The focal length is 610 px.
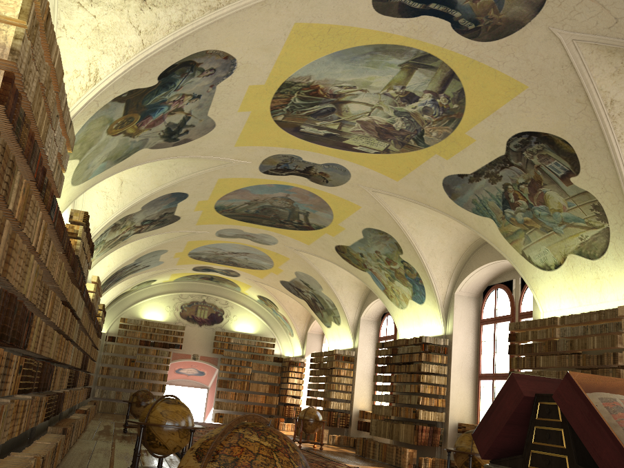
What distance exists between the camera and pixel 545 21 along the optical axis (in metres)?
9.14

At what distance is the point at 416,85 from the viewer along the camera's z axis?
453 inches

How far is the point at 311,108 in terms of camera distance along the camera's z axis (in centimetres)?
1274

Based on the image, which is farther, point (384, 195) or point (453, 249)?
point (453, 249)

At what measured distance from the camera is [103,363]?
32.0 m

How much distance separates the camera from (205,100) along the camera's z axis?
11.5 meters

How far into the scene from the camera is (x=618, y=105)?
10213 mm

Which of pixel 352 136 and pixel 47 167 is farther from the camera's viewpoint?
pixel 352 136

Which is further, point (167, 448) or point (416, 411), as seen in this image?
point (416, 411)

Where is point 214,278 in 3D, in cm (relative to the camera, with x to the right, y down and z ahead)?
(-524, 238, 3294)

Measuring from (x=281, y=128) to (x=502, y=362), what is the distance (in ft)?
30.5

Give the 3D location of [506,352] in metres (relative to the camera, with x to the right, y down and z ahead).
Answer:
(5.49, 3.35, 17.24)

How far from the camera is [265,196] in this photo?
1868 cm

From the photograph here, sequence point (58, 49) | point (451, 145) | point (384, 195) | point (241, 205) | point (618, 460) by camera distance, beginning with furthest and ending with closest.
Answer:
point (241, 205)
point (384, 195)
point (451, 145)
point (58, 49)
point (618, 460)

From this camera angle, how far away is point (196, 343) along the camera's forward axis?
110ft

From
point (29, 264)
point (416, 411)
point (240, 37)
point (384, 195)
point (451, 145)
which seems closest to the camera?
point (29, 264)

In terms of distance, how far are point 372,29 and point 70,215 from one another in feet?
22.8

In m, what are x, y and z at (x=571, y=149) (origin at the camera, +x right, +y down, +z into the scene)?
(4.83, -1.58, 11.41)

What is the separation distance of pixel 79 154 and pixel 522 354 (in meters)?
10.2

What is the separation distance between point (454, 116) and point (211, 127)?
502 centimetres

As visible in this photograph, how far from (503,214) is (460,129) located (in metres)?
2.77

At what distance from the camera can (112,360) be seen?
103 ft

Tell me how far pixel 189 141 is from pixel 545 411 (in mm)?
10271
